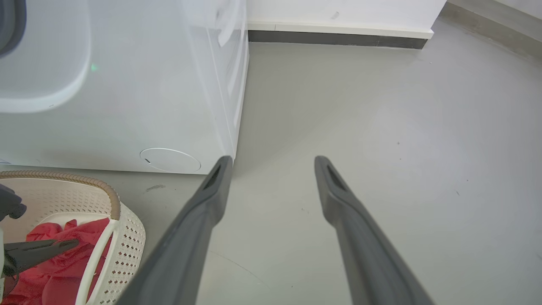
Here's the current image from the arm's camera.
For this image, determine the depth of the spot at (x=468, y=44).
Answer:
820 millimeters
The spot at (x=115, y=202) — depth?
Answer:
304 millimeters
Between the spot at (x=451, y=26) and the spot at (x=377, y=114), which is further from where the shot was taken?
Answer:
The spot at (x=451, y=26)
